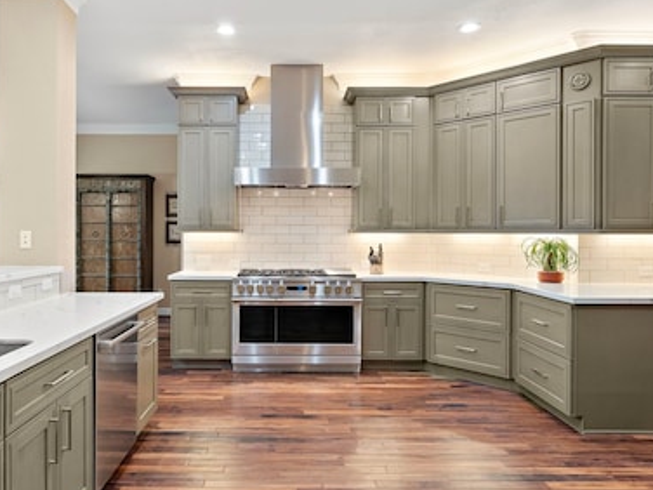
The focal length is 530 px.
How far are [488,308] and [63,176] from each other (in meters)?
3.42

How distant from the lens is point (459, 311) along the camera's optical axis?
4.75m

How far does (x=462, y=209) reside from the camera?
5.04m

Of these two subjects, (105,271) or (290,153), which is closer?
(290,153)

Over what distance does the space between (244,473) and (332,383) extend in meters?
1.86

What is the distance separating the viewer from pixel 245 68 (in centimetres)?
516

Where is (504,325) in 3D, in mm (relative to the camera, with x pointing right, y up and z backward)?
(1426, -653, -4453)

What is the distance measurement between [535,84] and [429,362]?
256 cm

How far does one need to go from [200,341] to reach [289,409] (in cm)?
140

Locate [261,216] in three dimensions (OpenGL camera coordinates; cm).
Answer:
(-69, 30, -551)

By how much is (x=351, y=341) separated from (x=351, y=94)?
7.79 ft

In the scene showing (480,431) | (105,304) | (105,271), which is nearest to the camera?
(105,304)

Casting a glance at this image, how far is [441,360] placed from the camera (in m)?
4.87

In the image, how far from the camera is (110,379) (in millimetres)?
2542

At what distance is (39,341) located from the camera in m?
1.96

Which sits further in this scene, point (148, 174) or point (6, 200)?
point (148, 174)

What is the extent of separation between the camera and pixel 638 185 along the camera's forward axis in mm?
4176

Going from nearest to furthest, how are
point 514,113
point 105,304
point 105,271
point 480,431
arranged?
point 105,304 → point 480,431 → point 514,113 → point 105,271

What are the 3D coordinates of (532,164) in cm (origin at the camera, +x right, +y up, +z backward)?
(168, 67, -453)

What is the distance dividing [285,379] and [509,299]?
2006mm

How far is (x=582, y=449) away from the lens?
3.34 meters

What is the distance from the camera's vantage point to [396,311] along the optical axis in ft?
16.4

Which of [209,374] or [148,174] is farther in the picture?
[148,174]
